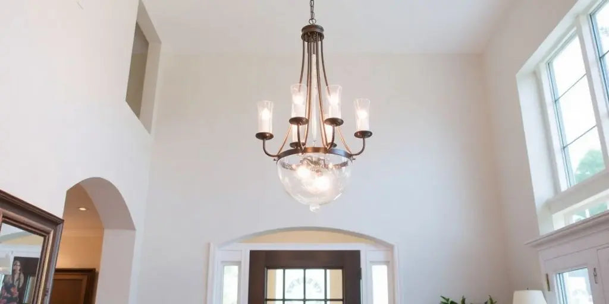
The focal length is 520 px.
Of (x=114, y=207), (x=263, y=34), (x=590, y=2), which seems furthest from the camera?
(x=263, y=34)

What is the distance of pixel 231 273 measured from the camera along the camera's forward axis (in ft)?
17.6

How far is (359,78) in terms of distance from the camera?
19.0ft

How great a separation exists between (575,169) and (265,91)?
3134 millimetres

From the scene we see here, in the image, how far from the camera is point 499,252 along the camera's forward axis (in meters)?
5.16

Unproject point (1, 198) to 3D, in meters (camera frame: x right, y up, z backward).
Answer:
(-1.51, -0.23, -2.61)

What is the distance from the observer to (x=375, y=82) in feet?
19.0

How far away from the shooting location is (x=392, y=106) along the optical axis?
18.7 feet

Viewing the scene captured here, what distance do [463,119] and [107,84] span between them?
3.60m

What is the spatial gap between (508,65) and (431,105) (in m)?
0.89

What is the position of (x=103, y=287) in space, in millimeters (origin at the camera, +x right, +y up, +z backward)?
(-1824, -1226, -4754)

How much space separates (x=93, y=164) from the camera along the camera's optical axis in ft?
12.6

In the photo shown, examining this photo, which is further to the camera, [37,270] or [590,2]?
[590,2]

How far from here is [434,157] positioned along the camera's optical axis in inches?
216

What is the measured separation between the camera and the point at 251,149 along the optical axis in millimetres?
5535

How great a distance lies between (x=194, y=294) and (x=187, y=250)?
0.43 metres

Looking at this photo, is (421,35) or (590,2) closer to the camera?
(590,2)

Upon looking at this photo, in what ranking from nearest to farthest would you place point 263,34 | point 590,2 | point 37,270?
point 37,270
point 590,2
point 263,34

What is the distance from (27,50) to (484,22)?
4.22 m

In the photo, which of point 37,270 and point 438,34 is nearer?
point 37,270

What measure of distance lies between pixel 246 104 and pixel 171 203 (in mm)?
1319

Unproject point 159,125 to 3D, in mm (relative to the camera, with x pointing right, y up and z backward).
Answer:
(-1561, 284, -5633)

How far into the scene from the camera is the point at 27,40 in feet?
9.49
